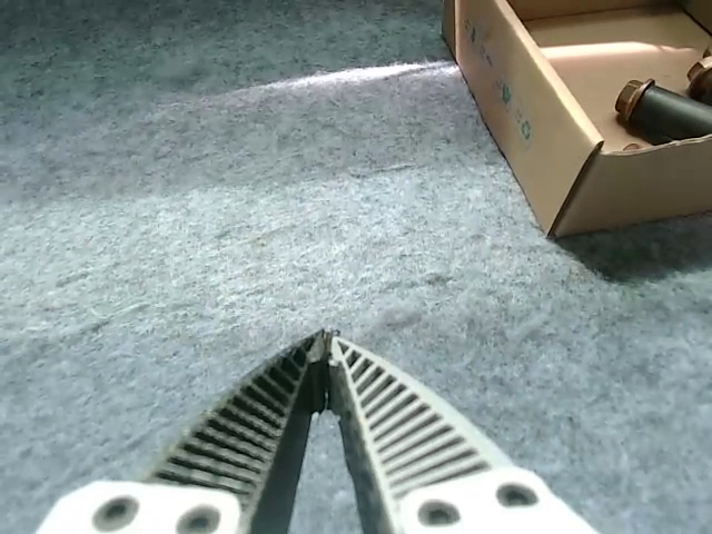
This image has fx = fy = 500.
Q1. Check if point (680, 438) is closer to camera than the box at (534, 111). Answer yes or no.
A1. Yes

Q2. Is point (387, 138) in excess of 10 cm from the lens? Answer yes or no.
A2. Yes

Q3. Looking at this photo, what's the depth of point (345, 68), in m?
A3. About 0.272 m from the camera.

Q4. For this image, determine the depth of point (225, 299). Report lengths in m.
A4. Close to 0.193 m.

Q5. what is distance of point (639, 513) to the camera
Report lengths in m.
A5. I'd say 0.150 m.

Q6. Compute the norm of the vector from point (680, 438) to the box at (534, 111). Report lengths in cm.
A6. The distance is about 12.6 cm.

